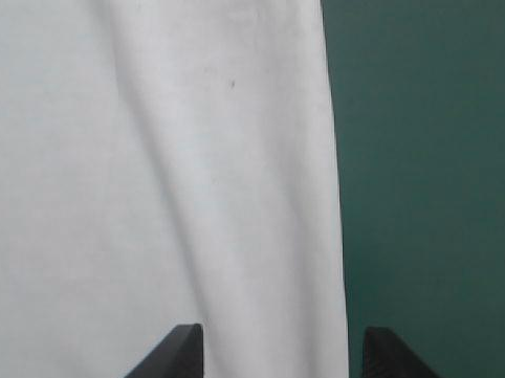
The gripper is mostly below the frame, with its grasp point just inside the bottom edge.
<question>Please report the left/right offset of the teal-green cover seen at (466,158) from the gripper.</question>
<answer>0.10 m to the right</answer>
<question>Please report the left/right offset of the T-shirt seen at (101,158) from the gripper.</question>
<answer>0.10 m to the left</answer>
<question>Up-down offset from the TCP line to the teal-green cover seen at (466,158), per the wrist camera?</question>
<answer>0.01 m up</answer>
